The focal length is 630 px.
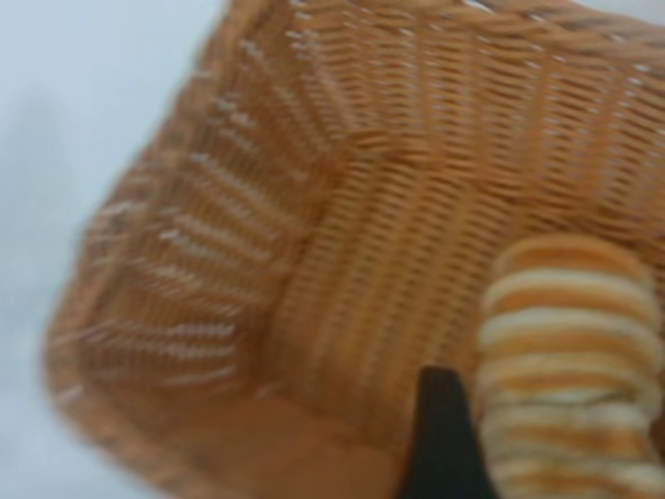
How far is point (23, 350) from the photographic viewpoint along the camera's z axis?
0.34m

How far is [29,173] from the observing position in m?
0.38

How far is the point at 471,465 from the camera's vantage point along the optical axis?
3.61 inches

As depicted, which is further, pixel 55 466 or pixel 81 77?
pixel 81 77

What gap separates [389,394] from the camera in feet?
0.89

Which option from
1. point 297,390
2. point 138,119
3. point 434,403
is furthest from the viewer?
point 138,119

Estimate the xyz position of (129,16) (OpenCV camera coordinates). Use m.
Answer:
(-0.120, -0.145, 0.386)

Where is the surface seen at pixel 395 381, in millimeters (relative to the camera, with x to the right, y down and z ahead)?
(29, 54, 272)

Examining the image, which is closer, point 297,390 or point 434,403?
point 434,403

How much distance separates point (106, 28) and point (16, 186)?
4.34 inches

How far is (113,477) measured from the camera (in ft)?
1.01

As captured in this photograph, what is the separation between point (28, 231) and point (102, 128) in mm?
72

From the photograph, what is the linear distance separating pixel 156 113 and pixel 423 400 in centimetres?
29.2

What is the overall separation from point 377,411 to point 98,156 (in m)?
0.22

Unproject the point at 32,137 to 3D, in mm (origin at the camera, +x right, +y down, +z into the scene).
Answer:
(-176, -70, 382)

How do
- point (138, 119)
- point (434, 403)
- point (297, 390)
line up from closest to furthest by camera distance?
point (434, 403) < point (297, 390) < point (138, 119)

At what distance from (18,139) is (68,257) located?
0.09 m

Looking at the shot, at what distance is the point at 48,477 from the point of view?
0.32 meters

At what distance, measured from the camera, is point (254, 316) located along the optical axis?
0.30 meters

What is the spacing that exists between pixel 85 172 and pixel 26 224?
0.149ft

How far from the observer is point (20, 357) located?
0.34 metres

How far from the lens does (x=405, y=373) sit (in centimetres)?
27.1
